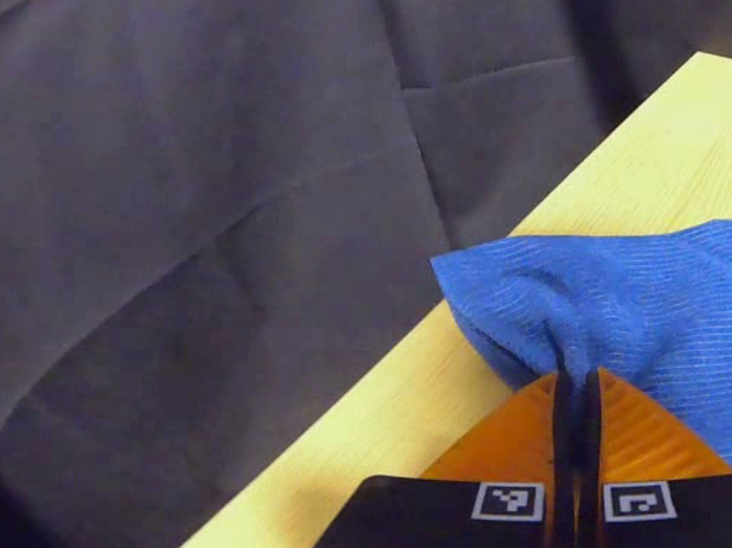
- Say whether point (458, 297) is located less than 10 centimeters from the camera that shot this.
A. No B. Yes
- A. No
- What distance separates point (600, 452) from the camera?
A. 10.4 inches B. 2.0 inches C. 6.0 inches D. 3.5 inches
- D. 3.5 inches
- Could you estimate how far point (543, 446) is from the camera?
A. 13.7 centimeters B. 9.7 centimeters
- B. 9.7 centimeters
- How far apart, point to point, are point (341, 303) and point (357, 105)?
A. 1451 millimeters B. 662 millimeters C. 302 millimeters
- C. 302 millimeters
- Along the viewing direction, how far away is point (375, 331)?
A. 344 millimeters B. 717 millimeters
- B. 717 millimeters
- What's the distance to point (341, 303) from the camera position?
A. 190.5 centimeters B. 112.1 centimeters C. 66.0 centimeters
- C. 66.0 centimeters
